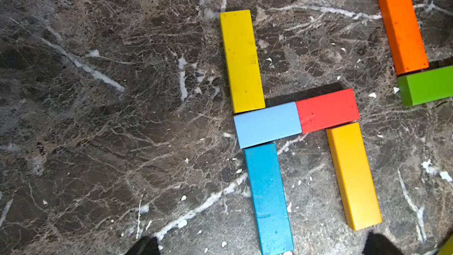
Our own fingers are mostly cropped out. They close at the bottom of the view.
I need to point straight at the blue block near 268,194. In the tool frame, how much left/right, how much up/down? 0.9 centimetres right and 9.1 centimetres down
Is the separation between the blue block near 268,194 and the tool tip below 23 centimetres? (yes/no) yes
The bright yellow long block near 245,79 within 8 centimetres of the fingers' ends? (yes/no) no
